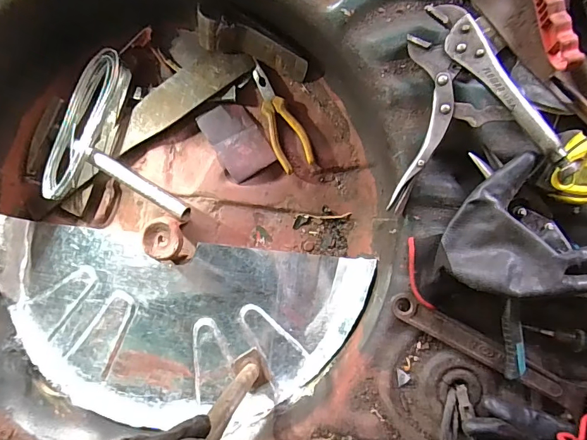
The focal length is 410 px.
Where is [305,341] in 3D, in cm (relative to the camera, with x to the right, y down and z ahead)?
(1.8, 17.2, 58.1)

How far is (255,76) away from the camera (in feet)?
1.938

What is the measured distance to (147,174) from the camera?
24.15 inches

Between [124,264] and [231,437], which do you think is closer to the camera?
[231,437]

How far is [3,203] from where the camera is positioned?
0.652 meters

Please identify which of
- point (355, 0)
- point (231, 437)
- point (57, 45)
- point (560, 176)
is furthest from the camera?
point (57, 45)

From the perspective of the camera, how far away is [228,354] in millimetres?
592

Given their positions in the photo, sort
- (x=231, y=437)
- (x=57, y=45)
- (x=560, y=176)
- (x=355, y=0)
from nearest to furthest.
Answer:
(x=560, y=176)
(x=355, y=0)
(x=231, y=437)
(x=57, y=45)

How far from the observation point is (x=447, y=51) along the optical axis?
40.7cm

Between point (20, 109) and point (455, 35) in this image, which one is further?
point (20, 109)

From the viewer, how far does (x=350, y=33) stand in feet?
1.481

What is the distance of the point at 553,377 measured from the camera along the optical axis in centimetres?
40.8

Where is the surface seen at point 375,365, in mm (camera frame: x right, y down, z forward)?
(92, 162, 452)

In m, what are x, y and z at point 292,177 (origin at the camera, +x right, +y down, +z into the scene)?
(0.000, -0.062, 0.601)

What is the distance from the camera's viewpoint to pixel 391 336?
1.475 feet

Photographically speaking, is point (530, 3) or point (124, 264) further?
point (124, 264)

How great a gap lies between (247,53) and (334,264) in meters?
0.323

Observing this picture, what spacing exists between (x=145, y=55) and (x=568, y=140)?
56.3cm

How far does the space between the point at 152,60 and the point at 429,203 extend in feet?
1.500

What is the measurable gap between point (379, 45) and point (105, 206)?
46.5cm

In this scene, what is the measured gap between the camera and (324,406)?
46.5cm

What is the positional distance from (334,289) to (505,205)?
266 mm

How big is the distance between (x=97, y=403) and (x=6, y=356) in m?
0.138
